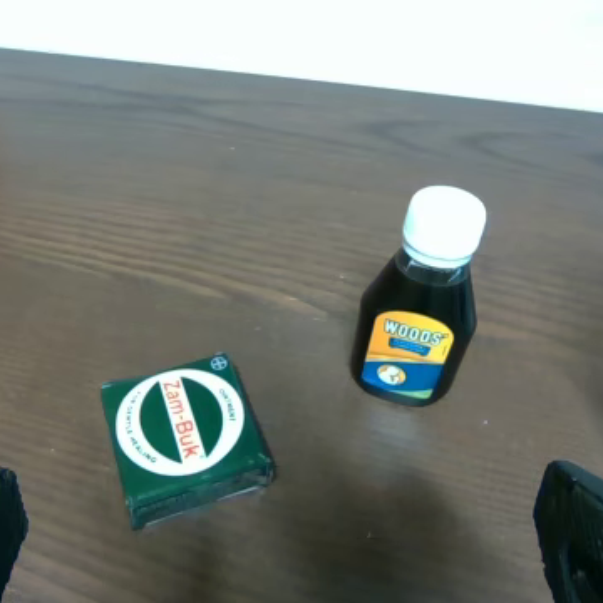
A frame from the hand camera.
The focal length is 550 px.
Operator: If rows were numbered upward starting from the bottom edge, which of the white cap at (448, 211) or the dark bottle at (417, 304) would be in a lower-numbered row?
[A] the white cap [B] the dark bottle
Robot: [B] the dark bottle
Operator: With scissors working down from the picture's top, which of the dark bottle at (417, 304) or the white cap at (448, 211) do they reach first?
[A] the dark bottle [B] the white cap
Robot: [B] the white cap
